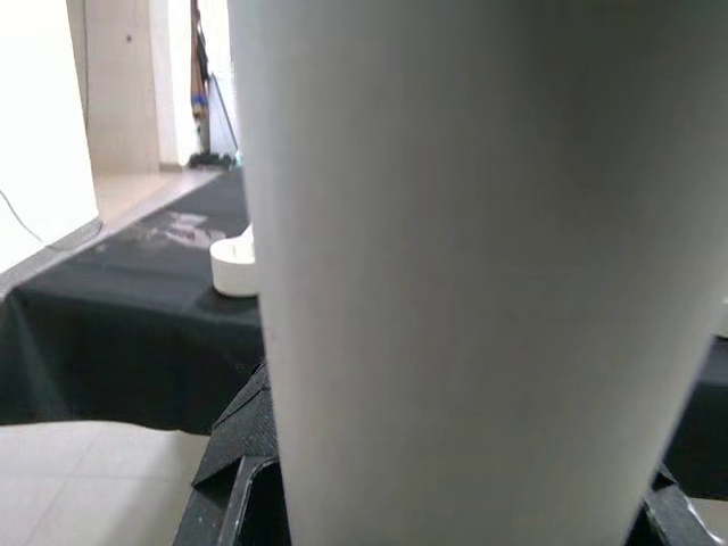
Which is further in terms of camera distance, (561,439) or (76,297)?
(76,297)

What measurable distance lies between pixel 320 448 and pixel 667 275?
48 millimetres

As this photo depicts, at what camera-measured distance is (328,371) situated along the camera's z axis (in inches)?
2.30

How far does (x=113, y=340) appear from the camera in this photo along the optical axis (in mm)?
390

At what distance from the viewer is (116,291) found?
0.417 meters

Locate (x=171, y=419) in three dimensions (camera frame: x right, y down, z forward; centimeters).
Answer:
(-16.6, 13.1, 39.7)

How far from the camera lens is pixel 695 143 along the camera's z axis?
49 millimetres

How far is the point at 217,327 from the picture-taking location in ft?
1.268

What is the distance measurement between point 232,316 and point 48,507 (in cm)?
94.6

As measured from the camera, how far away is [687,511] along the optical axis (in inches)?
2.68

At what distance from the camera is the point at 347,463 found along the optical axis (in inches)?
2.39

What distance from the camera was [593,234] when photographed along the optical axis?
50 millimetres

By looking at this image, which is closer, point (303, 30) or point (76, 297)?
point (303, 30)

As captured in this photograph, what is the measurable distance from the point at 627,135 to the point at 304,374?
46 millimetres

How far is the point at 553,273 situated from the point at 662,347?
0.018 meters

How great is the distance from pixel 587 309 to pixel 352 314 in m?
0.027

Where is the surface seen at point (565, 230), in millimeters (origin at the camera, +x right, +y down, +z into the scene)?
(22, -4, 50)

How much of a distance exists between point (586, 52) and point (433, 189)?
19 mm

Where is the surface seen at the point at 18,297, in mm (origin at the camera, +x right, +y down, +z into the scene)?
(-299, 26, 399)

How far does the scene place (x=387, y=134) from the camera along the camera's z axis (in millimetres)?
49

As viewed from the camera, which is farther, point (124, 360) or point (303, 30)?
point (124, 360)
